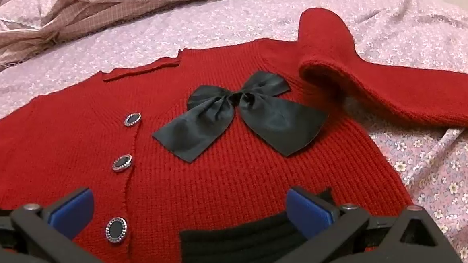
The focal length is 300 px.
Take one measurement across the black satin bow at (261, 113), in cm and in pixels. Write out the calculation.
Real span ≈ 14.7 cm
Edge pixels: (172, 120), (320, 110)
Span in the image = √((320 - 172)² + (120 - 110)²) = 148 px
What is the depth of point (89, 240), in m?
0.21
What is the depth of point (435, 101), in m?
0.23
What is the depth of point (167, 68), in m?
0.44
